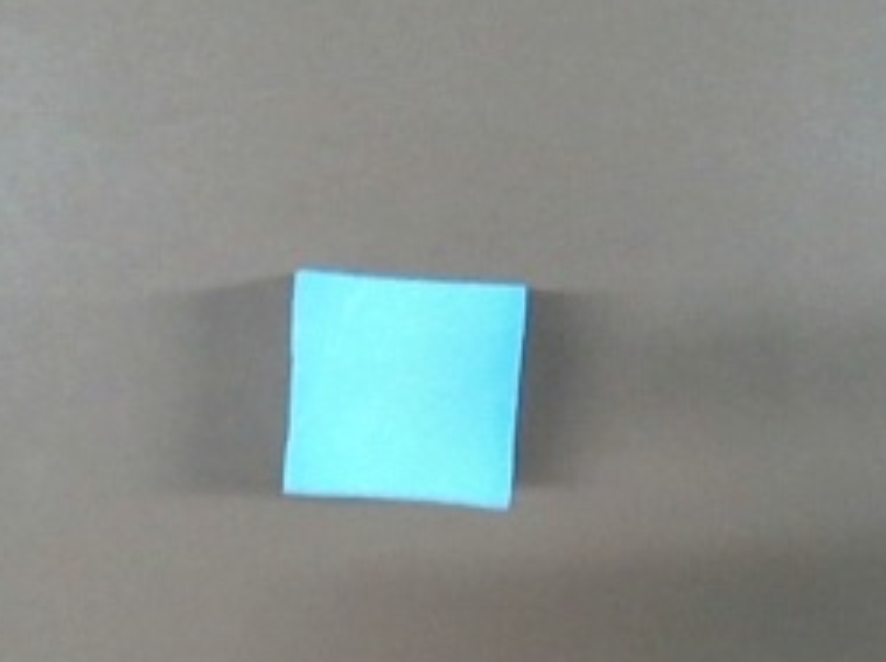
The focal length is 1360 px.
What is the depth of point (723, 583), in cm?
43.0
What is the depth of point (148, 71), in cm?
41.0
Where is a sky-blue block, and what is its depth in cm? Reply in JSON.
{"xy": [404, 362], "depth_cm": 36.1}
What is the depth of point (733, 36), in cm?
41.1
